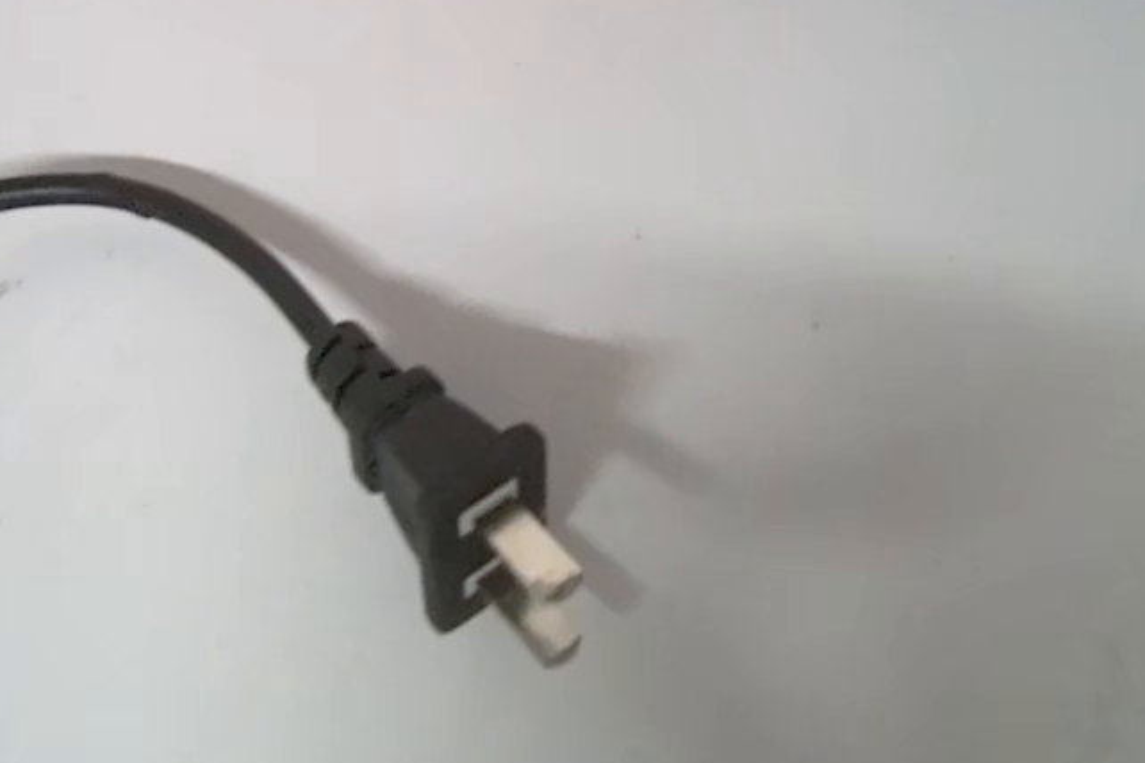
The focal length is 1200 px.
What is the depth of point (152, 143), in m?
0.21
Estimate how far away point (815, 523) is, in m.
0.16
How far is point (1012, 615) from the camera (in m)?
0.15
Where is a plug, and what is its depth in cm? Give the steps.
Position in the image: (453, 471)
Opposite edges: (404, 367), (554, 663)
Span in the image = √((554 - 404)² + (663 - 367)²) = 332 px
Actual span ≈ 4.1 cm
Distance = focal length · actual span / span in the image = 1200 · 4.1 / 332 = 14.8 cm
